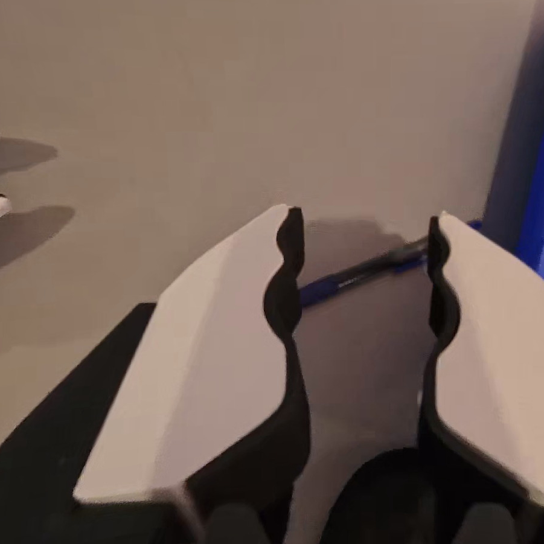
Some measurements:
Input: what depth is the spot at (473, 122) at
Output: about 27.0 cm
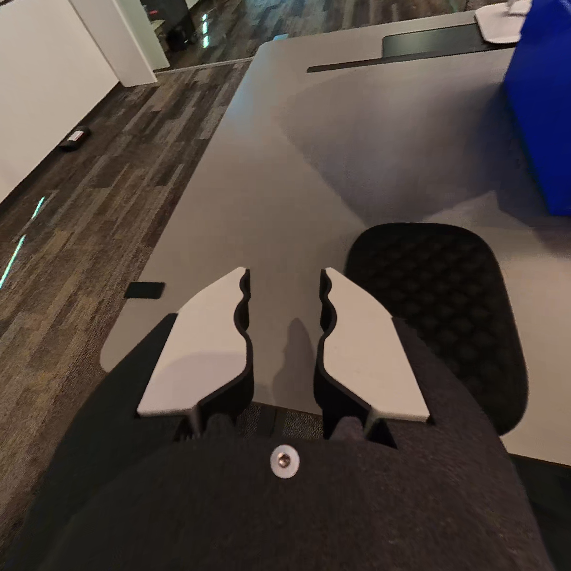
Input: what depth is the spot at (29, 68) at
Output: about 191.6 cm
